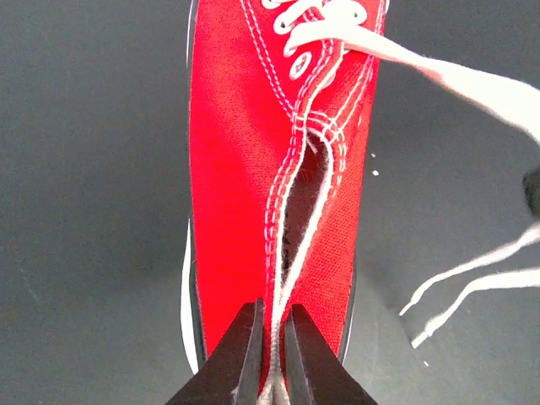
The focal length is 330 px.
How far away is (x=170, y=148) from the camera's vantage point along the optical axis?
0.283 meters

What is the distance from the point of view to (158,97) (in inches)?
11.59

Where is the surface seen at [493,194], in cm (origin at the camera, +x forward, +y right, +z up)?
(31.2, 21.1, 1.0)

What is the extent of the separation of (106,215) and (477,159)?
1.119 feet

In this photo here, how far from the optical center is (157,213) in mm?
266

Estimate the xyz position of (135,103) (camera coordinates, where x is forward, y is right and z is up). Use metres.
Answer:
(0.290, -0.119, 0.090)

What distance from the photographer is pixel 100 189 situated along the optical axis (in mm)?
266

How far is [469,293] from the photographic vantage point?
0.924 ft

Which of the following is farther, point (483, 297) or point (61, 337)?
point (483, 297)

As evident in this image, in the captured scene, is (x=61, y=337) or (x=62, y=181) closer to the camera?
(x=61, y=337)

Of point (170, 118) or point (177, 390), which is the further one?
point (170, 118)

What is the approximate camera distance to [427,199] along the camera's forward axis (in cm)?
30.1

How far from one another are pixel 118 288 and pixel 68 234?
0.190 feet

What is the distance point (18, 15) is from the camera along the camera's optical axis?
0.299 meters

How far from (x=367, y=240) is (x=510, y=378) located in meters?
0.158

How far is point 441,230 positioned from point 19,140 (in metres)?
0.367

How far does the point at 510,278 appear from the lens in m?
0.290
